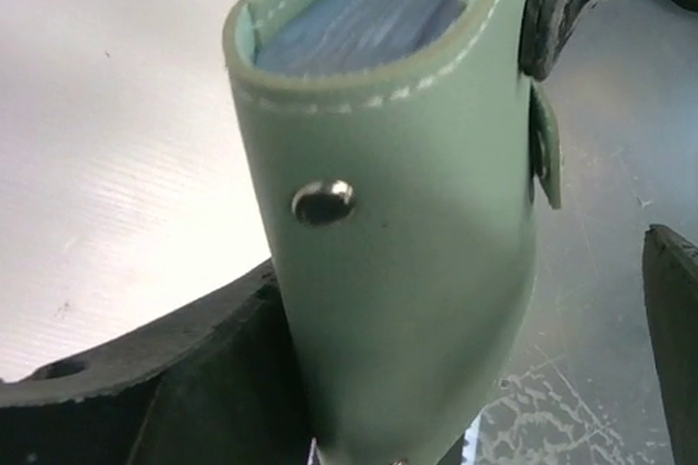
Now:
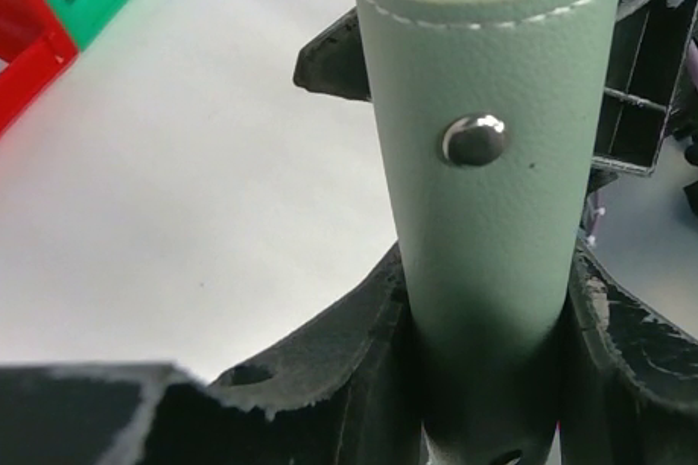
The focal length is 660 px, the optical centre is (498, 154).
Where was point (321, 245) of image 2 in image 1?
hidden
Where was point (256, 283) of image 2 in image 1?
[179, 52]
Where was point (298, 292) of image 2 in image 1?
hidden
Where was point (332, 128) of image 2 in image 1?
out of view
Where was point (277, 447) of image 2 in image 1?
on the gripper
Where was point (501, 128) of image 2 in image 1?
moved
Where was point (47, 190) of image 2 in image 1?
out of view
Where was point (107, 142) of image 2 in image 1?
out of view
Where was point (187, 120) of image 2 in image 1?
out of view
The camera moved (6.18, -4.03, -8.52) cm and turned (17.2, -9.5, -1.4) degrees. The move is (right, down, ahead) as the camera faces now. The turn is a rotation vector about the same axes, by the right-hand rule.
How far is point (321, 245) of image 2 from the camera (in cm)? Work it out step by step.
Same point in image 1: hidden, so can't triangulate
Depth ≈ 53.8 cm
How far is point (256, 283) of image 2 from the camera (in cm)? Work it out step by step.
Same point in image 1: (179, 52)
Lens distortion: small
Corrected for the turn = (179, 52) rotated by (-17.2, 9.5, 1.4) degrees = (306, 246)
Parallax in x = 306 - 256 = 50 px
Pixels from centre = 306 - 498 = -192 px
Depth = (focal length * move right - pixels from centre * move ahead) / parallax = (660 * 6.18 - (-192) * (-8.52)) / 50 = (4078.8 - 1635.84) / 50 = 2442.96 / 50 = 48.9 cm
